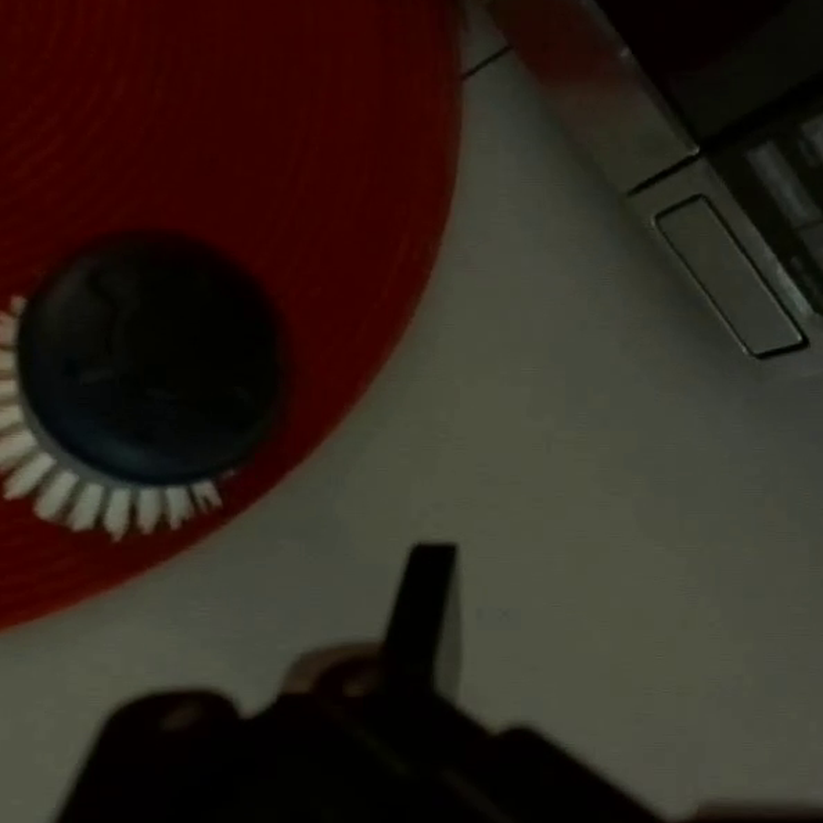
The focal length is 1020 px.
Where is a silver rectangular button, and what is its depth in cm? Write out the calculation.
Position in the image: (693, 230)
Opposite edges: (676, 206), (781, 350)
Apparent size = sqrt((781 - 676)^2 + (350 - 206)^2) = 178 px
Physical size ≈ 6.2 cm
Depth = focal length * physical size / apparent size = 1020 * 6.2 / 178 = 35.5 cm
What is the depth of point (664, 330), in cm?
38.9
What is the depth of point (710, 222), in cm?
33.5
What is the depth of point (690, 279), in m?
0.36
